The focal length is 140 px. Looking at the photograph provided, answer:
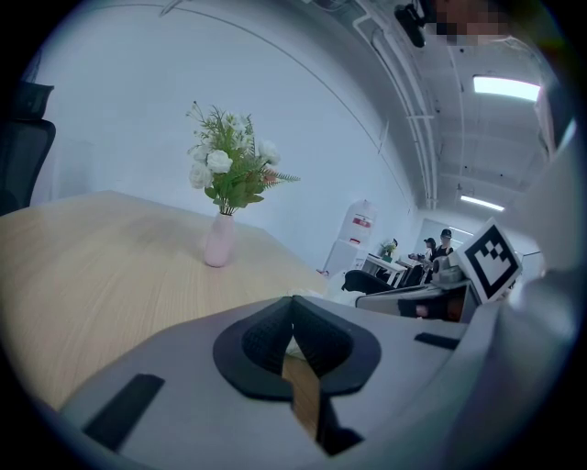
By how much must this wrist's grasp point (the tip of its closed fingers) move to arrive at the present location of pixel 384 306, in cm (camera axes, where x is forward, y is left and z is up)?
(1.0, -9.1, -2.7)

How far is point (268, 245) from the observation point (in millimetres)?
608

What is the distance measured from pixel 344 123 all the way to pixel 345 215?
0.93m

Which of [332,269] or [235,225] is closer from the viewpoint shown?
[235,225]

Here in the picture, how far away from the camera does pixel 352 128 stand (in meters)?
1.15

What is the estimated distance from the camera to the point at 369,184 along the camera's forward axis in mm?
1516

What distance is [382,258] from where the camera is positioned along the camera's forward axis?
1806mm

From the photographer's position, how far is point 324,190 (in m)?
1.16

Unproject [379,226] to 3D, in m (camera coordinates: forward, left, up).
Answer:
(1.970, -1.374, 0.074)

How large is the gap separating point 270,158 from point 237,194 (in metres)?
0.10

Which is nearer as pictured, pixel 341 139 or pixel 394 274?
pixel 341 139

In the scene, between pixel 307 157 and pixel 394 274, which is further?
pixel 394 274

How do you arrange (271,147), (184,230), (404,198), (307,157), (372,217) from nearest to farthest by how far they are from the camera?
(271,147) < (184,230) < (307,157) < (372,217) < (404,198)

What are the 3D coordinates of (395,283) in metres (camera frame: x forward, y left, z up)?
(1.946, -1.762, -0.891)

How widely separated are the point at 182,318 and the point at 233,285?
0.12 meters

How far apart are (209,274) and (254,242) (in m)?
0.33

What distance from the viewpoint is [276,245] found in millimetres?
659

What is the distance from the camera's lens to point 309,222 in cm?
117.6

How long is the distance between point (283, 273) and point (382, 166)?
204.4 cm

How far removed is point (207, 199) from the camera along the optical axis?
2.343ft

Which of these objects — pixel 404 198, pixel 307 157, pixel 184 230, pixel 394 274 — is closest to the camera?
pixel 184 230

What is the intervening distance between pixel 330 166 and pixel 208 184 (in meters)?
1.16

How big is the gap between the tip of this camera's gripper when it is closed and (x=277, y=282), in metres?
0.24

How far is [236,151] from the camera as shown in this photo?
195mm

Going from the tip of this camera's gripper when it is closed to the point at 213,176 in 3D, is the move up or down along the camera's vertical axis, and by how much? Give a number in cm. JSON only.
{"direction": "up", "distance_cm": 14.0}

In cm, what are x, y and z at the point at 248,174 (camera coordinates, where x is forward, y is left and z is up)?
(25.2, 8.6, 10.9)

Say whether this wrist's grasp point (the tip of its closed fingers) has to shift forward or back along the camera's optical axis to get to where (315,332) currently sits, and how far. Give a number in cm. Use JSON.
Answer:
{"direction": "back", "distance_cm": 3.5}
